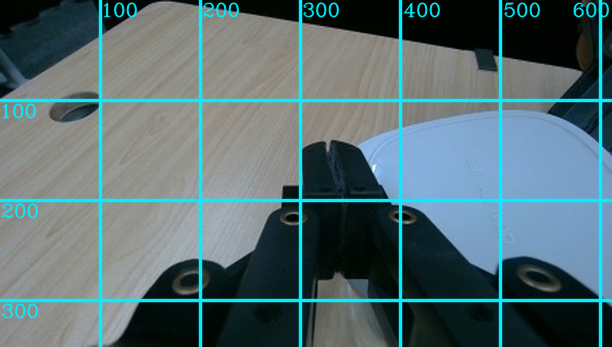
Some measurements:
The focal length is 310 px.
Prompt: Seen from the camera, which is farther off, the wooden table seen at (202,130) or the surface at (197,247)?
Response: the wooden table seen at (202,130)

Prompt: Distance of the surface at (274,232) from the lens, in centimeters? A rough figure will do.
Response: about 7 cm

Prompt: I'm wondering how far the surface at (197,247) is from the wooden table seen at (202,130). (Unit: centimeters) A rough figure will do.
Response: about 12 cm

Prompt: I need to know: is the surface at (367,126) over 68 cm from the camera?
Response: no

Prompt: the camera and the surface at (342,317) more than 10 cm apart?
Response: yes

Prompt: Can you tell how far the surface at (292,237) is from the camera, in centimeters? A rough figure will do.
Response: about 7 cm

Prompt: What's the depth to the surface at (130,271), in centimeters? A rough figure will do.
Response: about 21 cm

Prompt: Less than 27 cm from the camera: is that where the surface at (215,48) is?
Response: no

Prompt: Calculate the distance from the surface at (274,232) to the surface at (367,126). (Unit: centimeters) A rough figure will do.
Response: about 24 cm

